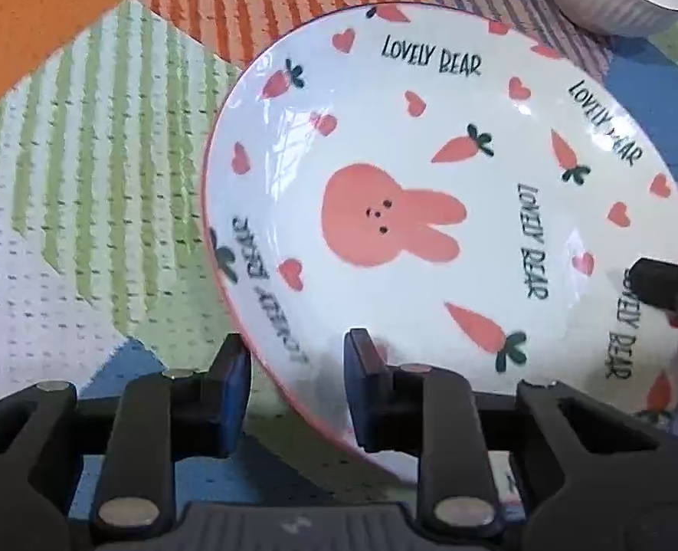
From the camera, how far is the spot at pixel (584, 421)? [cm] Around 9.1 centimetres.
Tell me if the spot at pixel (574, 142) is nearer to the camera than 10 centimetres. Answer yes or no. No
Find the depth of the spot at pixel (91, 215). [cm] I'd say 20.9 centimetres.
Need depth of the spot at pixel (159, 116) from the camera. [cm] 23.2 centimetres or so.
At what distance from the camera does the spot at pixel (41, 150) appear? [cm] 21.3 centimetres, roughly.
What's the z-distance of the spot at pixel (14, 179) from the camera? [cm] I'd say 20.5 centimetres.
